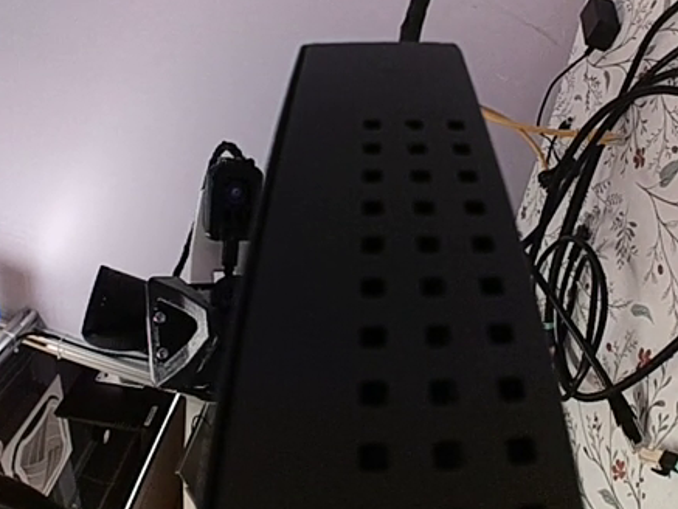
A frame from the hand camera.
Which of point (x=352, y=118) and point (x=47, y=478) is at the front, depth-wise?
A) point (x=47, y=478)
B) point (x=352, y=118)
B
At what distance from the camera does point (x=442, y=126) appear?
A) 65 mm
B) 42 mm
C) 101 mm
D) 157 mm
A
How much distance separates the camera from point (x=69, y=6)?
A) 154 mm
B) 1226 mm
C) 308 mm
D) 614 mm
D
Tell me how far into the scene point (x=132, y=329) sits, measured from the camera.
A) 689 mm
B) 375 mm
B
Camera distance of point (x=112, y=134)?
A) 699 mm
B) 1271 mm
A
